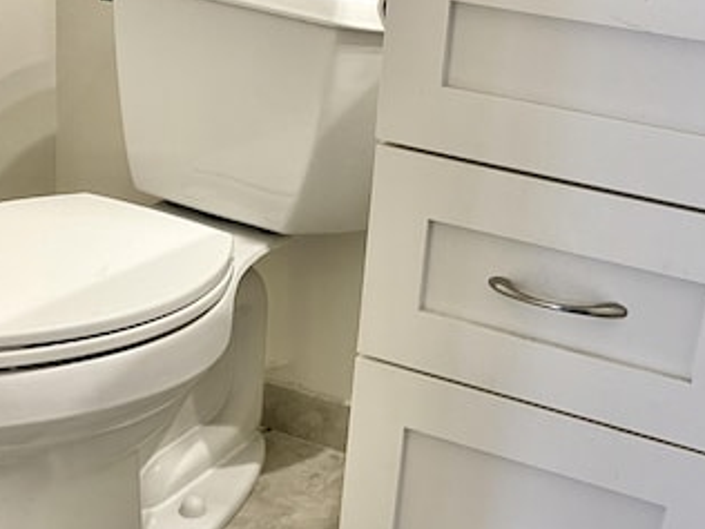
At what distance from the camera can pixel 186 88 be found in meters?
1.54

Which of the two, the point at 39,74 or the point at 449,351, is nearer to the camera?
the point at 449,351

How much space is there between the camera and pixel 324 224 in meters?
1.58

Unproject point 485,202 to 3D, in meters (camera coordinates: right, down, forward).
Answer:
(0.12, -0.06, 1.02)

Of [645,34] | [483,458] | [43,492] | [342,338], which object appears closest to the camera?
[645,34]

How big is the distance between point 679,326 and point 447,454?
0.91ft

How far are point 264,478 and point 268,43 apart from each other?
681mm

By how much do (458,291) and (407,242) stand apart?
0.22 ft

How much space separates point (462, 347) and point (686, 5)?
0.38 meters

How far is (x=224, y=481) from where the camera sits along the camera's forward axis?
1.69 metres

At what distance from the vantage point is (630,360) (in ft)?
3.29

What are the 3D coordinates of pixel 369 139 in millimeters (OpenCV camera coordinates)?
(23, -166, 1502)

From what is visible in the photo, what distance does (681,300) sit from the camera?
0.96 metres

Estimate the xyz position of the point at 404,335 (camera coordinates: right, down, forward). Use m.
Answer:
(0.05, 0.07, 1.10)

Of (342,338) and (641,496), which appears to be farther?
(342,338)

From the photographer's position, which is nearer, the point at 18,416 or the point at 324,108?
the point at 18,416

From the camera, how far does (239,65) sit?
148 cm

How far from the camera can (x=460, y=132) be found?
3.32 feet

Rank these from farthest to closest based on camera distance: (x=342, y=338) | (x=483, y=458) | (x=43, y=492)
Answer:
(x=342, y=338)
(x=43, y=492)
(x=483, y=458)

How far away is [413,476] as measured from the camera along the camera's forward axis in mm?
1147

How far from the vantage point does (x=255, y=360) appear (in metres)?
1.73

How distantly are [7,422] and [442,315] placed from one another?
1.47ft

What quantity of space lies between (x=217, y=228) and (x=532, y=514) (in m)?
0.65
